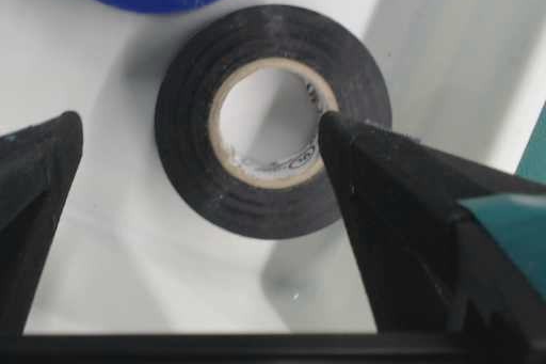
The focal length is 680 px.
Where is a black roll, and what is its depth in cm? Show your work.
Location: (182, 120)
Edge pixels: (208, 220), (325, 15)
Span in pixels = √((325 - 208)² + (220 - 15)²) = 236 px
Actual span ≈ 6.5 cm
Depth = focal length × actual span / span in pixels = 680 × 6.5 / 236 = 18.7 cm
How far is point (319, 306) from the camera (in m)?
0.202
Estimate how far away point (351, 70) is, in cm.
18.7
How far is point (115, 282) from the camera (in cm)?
20.7
